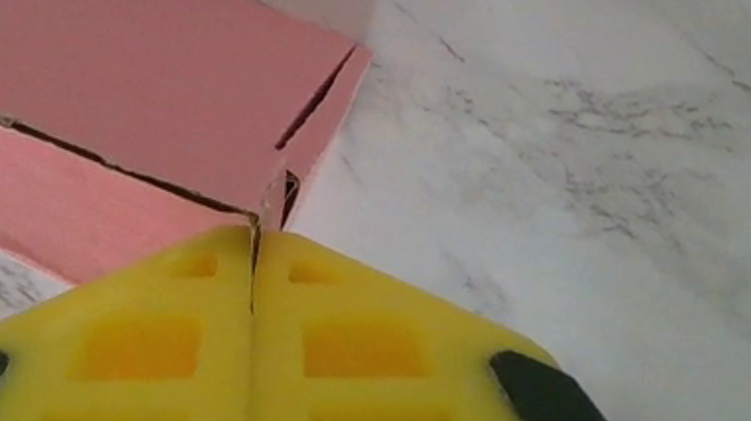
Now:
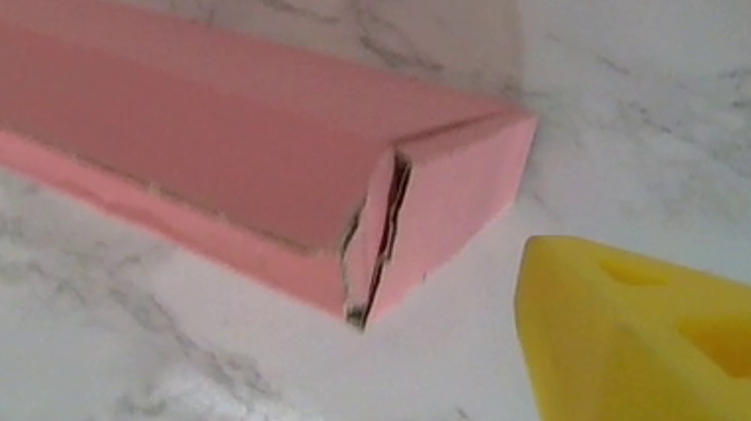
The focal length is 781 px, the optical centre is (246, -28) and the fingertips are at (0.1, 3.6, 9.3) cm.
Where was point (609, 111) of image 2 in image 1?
[436, 94]
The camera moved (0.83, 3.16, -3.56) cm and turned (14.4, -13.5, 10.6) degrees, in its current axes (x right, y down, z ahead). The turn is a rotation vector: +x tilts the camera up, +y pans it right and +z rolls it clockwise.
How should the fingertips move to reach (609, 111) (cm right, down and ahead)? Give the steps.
Match in image 1: (436, 94)
Lens distortion: small
Corrected for the turn = (436, 94) rotated by (-14.4, 13.5, -10.6) degrees = (714, 267)
Disparity in y = 267 - 111 = 156 px
Pixels from centre = 267 - (-28) = 295 px
Depth = (focal length · move down - pixels from centre · move ahead) / disparity = (781 · 3.16 - 295 · (-3.56)) / 156 = (2467.96 - (-1050.2)) / 156 = 3518.16 / 156 = 22.6 cm
Right of the camera = (x - centre x) · depth / focal length = (609 - 246) · 22.6 / 781 = 10.5 cm
Down from the camera = (y - centre y) · depth / focal length = (111 - (-28)) · 22.6 / 781 = 4.0 cm
From the fingertips = (right, down, depth) - fingertips = (10.5, 4.0, 22.6) - (0.1, 3.6, 9.3) = (10.4, 0.4, 13.3) cm
Would the fingertips close on that exact spot? no
